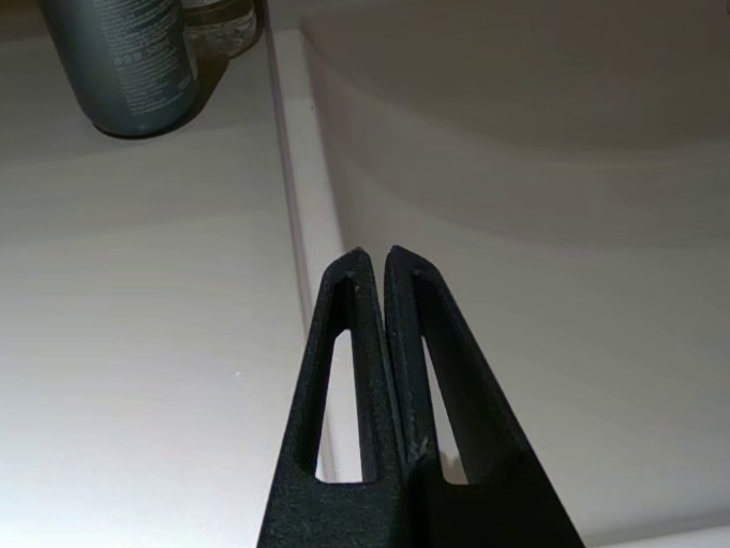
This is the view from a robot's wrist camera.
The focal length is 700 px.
Prompt: For this image, determine the depth of point (701,230).
Response: 445mm.

Prompt: how far point (138,159) from point (701,230)
Response: 349mm.

Prompt: For this image, determine the depth of point (271,435).
Response: 282mm.

